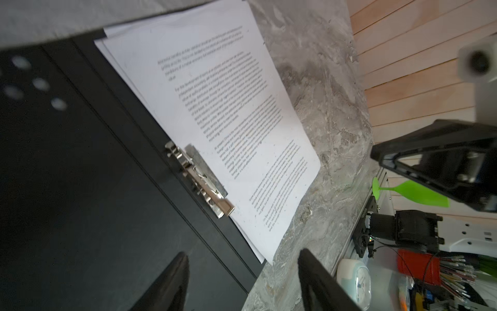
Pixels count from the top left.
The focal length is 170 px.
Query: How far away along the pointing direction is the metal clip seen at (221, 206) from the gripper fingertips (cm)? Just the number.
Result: 8.2
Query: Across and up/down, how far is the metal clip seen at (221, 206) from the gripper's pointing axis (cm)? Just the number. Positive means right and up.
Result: [-2.1, -3.6]
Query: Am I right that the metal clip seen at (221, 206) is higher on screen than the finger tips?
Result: yes
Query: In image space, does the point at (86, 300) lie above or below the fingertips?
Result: below
